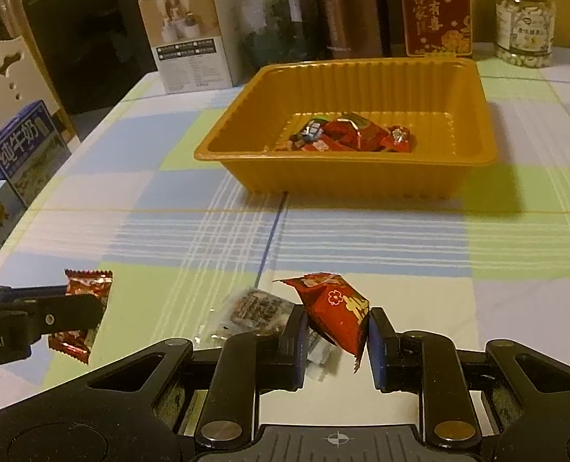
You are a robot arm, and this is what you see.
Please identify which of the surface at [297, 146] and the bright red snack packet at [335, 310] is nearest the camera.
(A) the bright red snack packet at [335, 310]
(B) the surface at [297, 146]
A

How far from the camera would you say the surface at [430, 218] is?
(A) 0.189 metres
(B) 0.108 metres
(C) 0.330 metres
C

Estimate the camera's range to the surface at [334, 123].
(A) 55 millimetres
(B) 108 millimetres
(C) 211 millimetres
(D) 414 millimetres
D

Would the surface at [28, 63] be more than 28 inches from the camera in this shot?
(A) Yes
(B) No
A

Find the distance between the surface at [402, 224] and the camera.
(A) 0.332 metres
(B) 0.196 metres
A

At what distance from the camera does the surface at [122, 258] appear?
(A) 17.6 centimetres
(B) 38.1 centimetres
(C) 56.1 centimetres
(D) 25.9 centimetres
B

